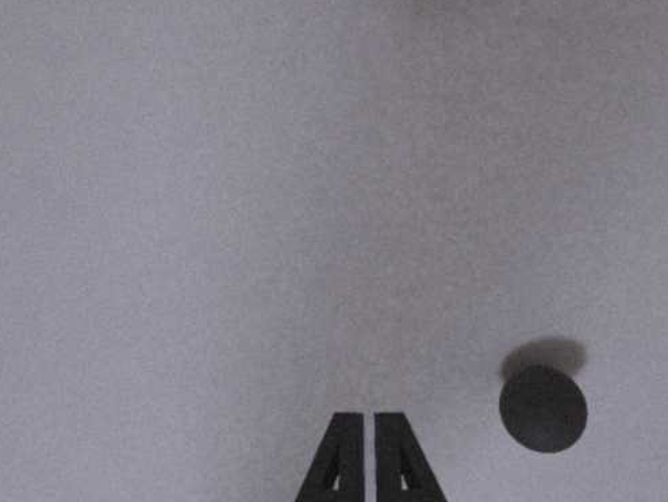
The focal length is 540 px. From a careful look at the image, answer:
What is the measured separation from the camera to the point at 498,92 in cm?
19.3

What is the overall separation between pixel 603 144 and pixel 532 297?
83 millimetres

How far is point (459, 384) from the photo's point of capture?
0.302m

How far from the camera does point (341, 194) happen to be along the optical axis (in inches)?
8.73

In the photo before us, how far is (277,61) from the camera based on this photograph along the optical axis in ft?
0.612

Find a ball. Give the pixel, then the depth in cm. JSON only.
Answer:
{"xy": [542, 409], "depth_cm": 26.0}

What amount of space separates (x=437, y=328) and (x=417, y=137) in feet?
0.355

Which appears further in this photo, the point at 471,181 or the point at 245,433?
the point at 245,433

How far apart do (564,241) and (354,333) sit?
109 millimetres

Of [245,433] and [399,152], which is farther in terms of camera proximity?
[245,433]

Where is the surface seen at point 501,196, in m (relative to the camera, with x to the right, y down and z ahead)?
(0.069, -0.022, 0.222)

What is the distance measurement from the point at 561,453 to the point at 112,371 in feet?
0.904

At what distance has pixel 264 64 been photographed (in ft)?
0.614

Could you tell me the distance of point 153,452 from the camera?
347 millimetres

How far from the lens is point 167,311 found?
26.6 centimetres

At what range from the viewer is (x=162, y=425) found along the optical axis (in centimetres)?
32.8

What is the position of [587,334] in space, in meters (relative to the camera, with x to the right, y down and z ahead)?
(0.129, 0.043, 0.276)
